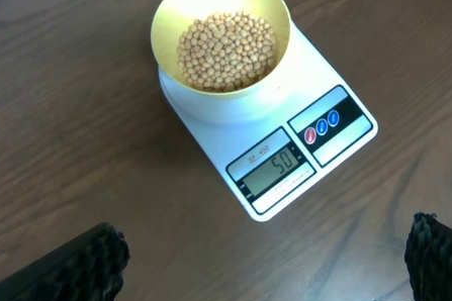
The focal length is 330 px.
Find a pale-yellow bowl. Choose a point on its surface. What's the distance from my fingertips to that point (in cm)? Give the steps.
Where the fingertips would meet: at (262, 240), depth ~ 9.5 cm
Pale-yellow bowl: at (168, 17), depth ~ 29.1 cm
Ahead = object depth - fingertip depth = 29.1 - 9.5 = 19.6 cm
Right of the fingertips ~ -8.6 cm
Down from the fingertips ~ -12.9 cm
Straight-line distance = sqrt(ahead**2 + right**2 + down**2) = sqrt(19.6**2 + (-8.6)**2 + (-12.9)**2) = 25.0 cm
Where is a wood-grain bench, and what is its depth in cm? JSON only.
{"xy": [42, 124], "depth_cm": 34.1}
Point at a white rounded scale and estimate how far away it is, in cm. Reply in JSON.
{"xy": [330, 68], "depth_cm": 33.4}
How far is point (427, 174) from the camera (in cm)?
32.2
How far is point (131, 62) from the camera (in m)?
0.361
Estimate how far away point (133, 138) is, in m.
0.335
